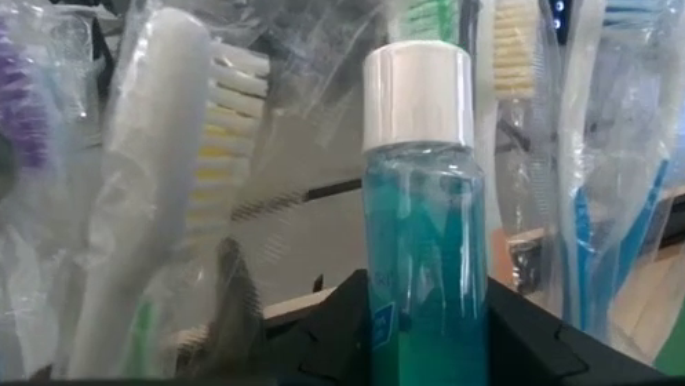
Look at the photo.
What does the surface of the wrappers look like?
The wrappers are clear, shiny and crinkled, with ridged strips in places.
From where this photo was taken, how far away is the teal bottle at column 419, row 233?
82 mm
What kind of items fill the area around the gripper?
Toothbrushes in clear plastic wrappers
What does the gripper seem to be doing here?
Grasping a small bottle
